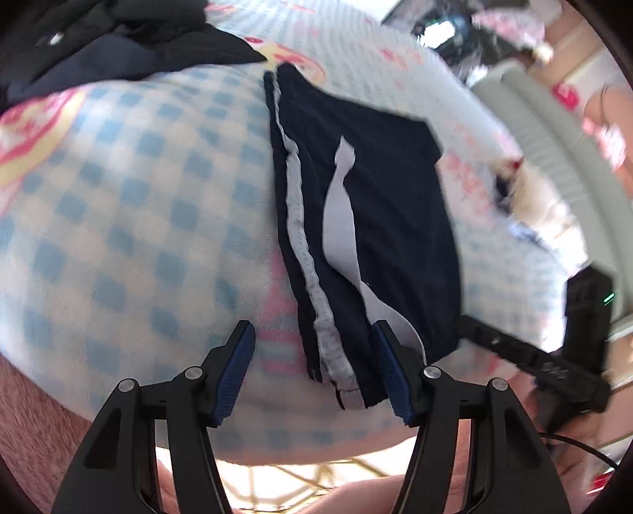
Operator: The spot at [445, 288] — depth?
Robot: It's 198 mm away.
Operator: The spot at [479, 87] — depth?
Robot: It's 907 mm away.
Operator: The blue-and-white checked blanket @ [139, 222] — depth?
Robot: It's 114 mm away.
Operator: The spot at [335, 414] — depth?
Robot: It's 142 mm away.
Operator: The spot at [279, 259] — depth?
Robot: It's 154 mm away.
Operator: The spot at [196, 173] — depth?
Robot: It's 141 mm away.
